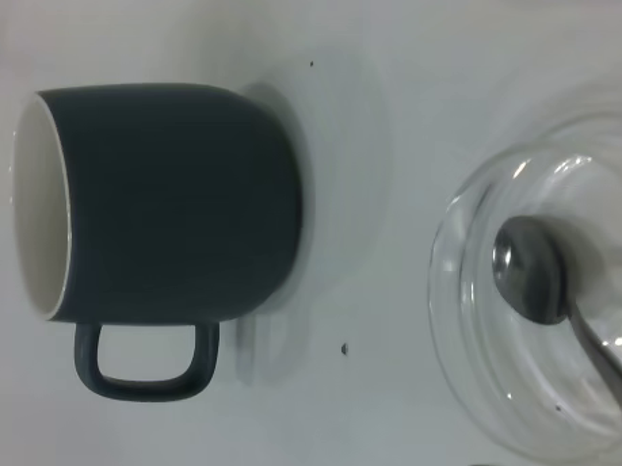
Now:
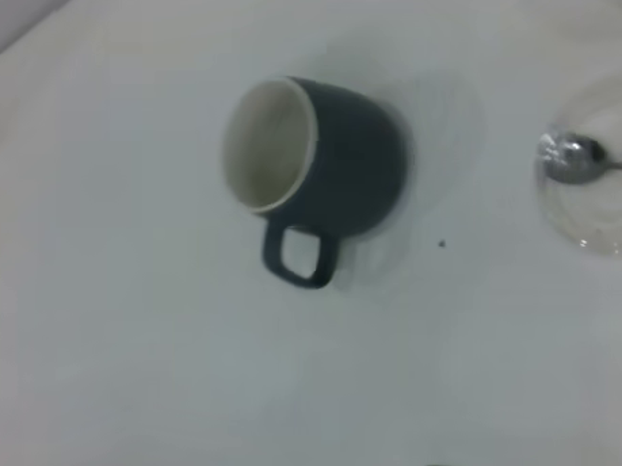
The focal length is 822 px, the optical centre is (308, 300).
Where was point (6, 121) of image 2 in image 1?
out of view
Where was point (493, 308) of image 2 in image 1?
out of view
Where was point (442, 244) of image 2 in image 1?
[344, 350]
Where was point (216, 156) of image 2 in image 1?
hidden
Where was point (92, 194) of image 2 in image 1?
hidden
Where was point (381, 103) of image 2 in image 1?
[271, 92]
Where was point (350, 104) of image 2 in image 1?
[169, 126]
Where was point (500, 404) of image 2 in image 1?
out of view
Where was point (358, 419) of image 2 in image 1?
out of view
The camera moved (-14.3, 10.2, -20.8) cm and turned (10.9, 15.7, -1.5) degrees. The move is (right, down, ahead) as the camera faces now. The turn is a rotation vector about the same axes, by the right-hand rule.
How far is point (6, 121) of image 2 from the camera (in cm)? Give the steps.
In image 1: out of view, so can't triangulate
Estimated depth ≈ 82.9 cm
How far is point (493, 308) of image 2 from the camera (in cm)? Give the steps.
In image 1: out of view, so can't triangulate
Estimated depth ≈ 45.4 cm
